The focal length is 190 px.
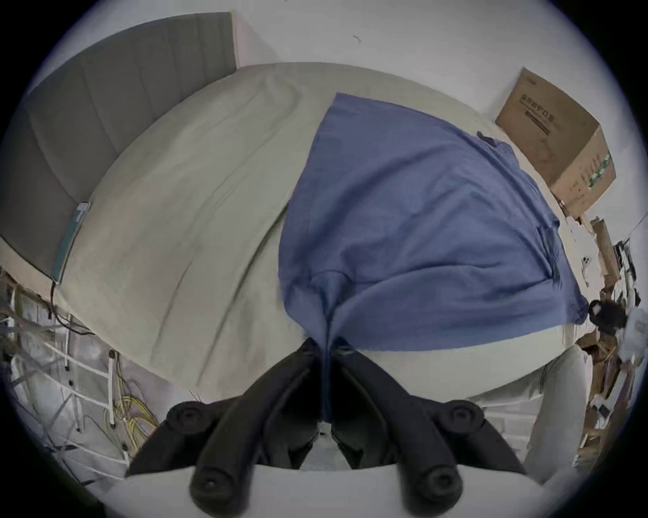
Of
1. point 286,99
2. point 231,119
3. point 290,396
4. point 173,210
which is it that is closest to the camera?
point 290,396

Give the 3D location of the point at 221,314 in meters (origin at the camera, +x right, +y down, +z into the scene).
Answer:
(-0.076, 0.041, 0.125)

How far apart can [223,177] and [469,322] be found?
30.2cm

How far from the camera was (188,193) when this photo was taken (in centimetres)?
17.5

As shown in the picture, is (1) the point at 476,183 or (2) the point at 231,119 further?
(2) the point at 231,119

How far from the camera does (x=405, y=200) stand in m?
0.19

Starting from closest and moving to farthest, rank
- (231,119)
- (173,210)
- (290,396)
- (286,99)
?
(290,396), (173,210), (231,119), (286,99)

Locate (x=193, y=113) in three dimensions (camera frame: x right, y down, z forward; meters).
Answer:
(-0.299, -0.335, 0.282)

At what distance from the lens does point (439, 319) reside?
0.492 feet

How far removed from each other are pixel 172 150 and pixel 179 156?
37 millimetres

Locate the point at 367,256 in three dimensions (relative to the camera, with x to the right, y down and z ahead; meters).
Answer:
(0.037, -0.003, 0.163)

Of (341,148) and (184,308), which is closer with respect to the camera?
(184,308)

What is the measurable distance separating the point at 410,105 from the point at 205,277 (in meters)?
0.57

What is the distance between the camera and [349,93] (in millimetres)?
342

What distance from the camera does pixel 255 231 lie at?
158 millimetres

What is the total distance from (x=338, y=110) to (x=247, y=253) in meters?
0.31

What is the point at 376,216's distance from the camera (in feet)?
0.59

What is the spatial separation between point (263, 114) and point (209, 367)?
1.204 ft

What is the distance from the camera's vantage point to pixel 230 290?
0.13 metres

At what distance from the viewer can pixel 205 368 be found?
11.2 centimetres

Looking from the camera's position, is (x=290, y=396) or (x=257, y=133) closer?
(x=290, y=396)

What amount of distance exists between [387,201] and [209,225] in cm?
17.9

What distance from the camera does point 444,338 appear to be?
143mm
